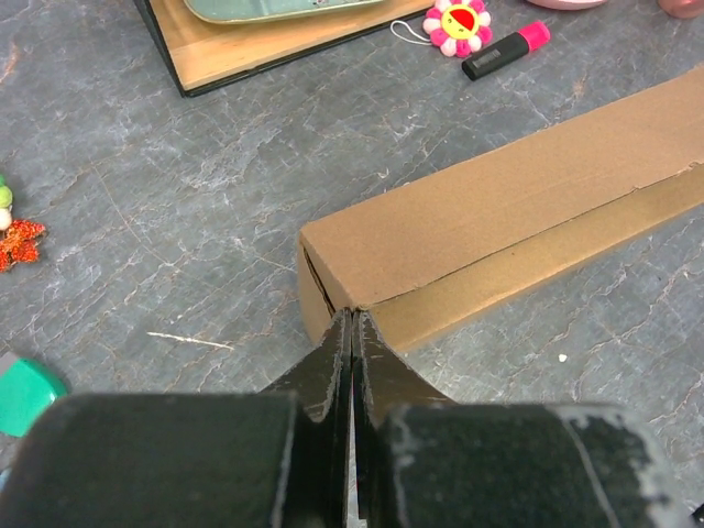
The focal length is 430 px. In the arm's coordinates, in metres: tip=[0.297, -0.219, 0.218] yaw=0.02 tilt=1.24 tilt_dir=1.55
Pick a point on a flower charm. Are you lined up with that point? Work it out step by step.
Flower charm: pixel (455, 24)
Going straight down, the gripper lands at: (331, 379)
Offset right in the picture ≈ 0.123 m
Offset up in the picture ≈ 0.353 m
Picture right, in the arm's axes = (cos(yaw), sin(yaw)) = (cos(0.02), sin(0.02)) = (1.000, 0.020)
Picture up, in the arm's axes = (-sin(yaw), cos(yaw)) = (-0.020, 1.000)
Move = offset right × picture right + offset up × picture up = 0.123 × (1.000, 0.020) + 0.353 × (-0.020, 1.000) = (0.116, 0.355) m
Goal = tip + move = (0.297, -0.219) + (0.116, 0.355) = (0.413, 0.136) m
Length of the move = √(0.116² + 0.355²) = 0.373 m
Lined up (within 0.02 m)? 0.373 ≥ 0.02, so no
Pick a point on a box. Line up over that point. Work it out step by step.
Box: pixel (424, 255)
Going straight down, the gripper lands at: (331, 379)
Offset right in the picture ≈ 0.031 m
Offset up in the picture ≈ 0.031 m
Picture right, in the arm's axes = (cos(yaw), sin(yaw)) = (cos(0.02), sin(0.02)) = (1.000, 0.020)
Picture up, in the arm's axes = (-sin(yaw), cos(yaw)) = (-0.020, 1.000)
Move = offset right × picture right + offset up × picture up = 0.031 × (1.000, 0.020) + 0.031 × (-0.020, 1.000) = (0.030, 0.032) m
Goal = tip + move = (0.297, -0.219) + (0.030, 0.032) = (0.327, -0.187) m
Length of the move = √(0.030² + 0.032²) = 0.044 m
Lined up already (within 0.02 m)? 0.044 ≥ 0.02, so no
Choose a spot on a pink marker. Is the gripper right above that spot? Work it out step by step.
Pink marker: pixel (529, 39)
Going straight down, the gripper lands at: (331, 379)
Offset right in the picture ≈ 0.202 m
Offset up in the picture ≈ 0.344 m
Picture right, in the arm's axes = (cos(yaw), sin(yaw)) = (cos(0.02), sin(0.02)) = (1.000, 0.020)
Picture up, in the arm's axes = (-sin(yaw), cos(yaw)) = (-0.020, 1.000)
Move = offset right × picture right + offset up × picture up = 0.202 × (1.000, 0.020) + 0.344 × (-0.020, 1.000) = (0.195, 0.348) m
Goal = tip + move = (0.297, -0.219) + (0.195, 0.348) = (0.492, 0.129) m
Length of the move = √(0.195² + 0.348²) = 0.399 m
Lined up (within 0.02 m)? 0.399 ≥ 0.02, so no
